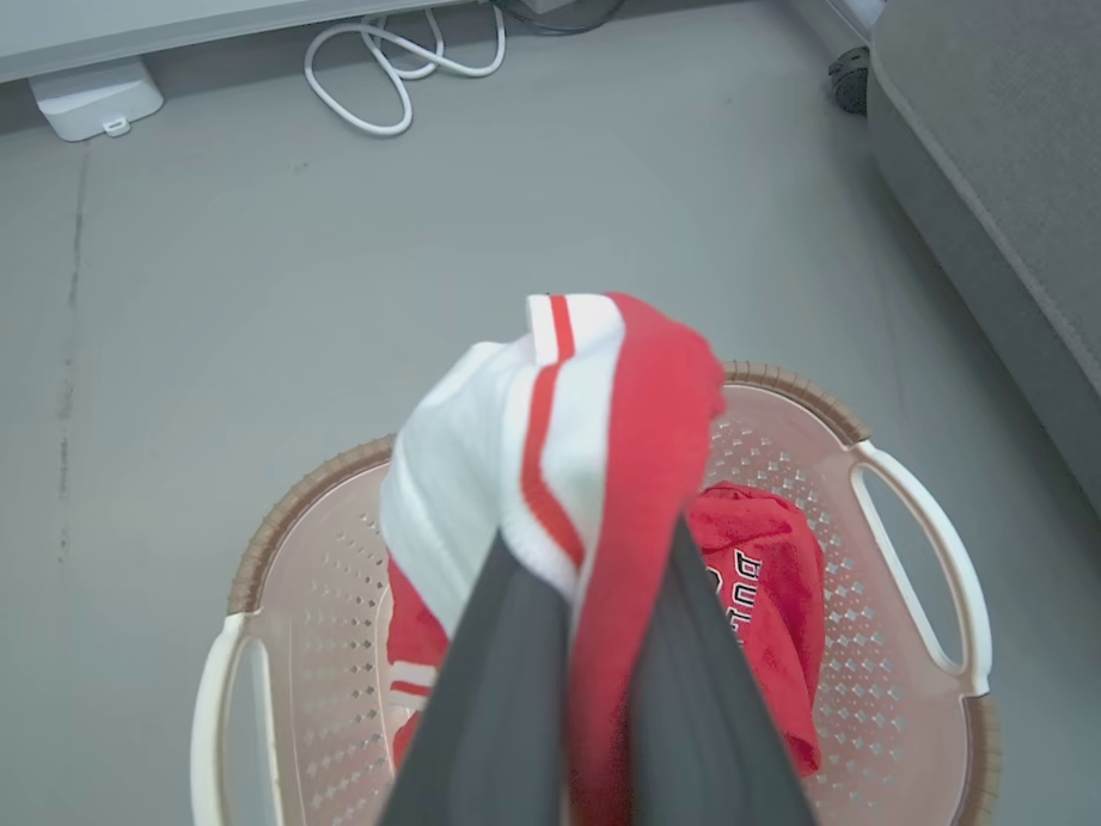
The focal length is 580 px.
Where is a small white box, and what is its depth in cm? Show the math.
Pixel: (96, 98)
Edge pixels: (41, 113), (157, 89)
Size in pixels = √((157 − 41)² + (113 − 89)²) = 118 px
Actual size ≈ 9.3 cm
Depth = focal length × actual size ÷ size in pixels = 580 × 9.3 ÷ 118 = 45.7 cm
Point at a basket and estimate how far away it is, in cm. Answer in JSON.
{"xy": [903, 702], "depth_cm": 26.5}
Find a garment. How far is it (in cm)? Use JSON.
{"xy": [765, 561], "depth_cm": 28.3}
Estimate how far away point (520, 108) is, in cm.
55.9
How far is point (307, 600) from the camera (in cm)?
26.8
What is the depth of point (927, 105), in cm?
41.3
